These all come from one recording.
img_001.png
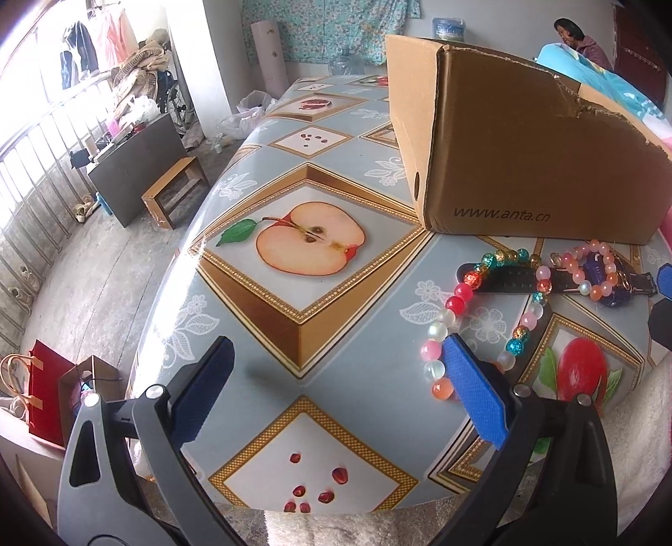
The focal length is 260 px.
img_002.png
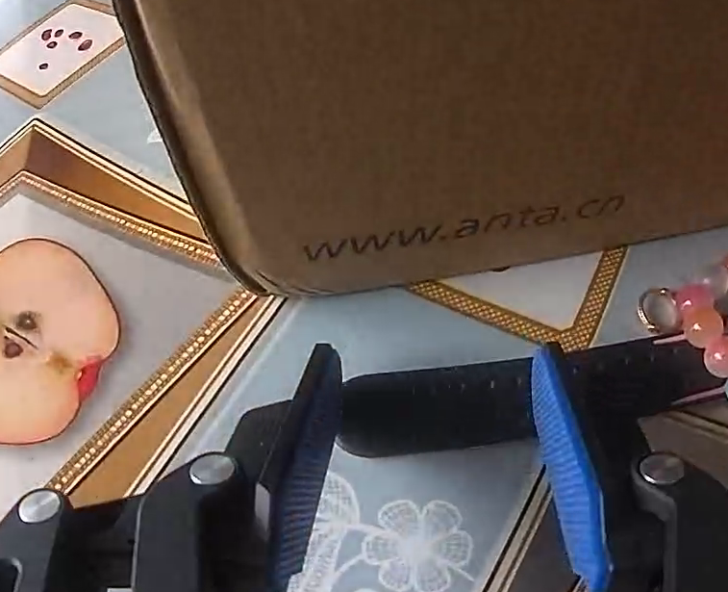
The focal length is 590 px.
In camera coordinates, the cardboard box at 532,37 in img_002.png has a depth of 87mm.
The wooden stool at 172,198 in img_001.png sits 982mm from the camera.
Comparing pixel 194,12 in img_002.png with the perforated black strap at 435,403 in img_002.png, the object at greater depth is the perforated black strap at 435,403 in img_002.png.
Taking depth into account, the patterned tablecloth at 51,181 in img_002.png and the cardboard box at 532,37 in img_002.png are 165mm apart.
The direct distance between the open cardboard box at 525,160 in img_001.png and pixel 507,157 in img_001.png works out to 13mm.
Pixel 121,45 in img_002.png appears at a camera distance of 220mm.
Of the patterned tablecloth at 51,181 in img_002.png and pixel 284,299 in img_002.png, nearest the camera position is pixel 284,299 in img_002.png.
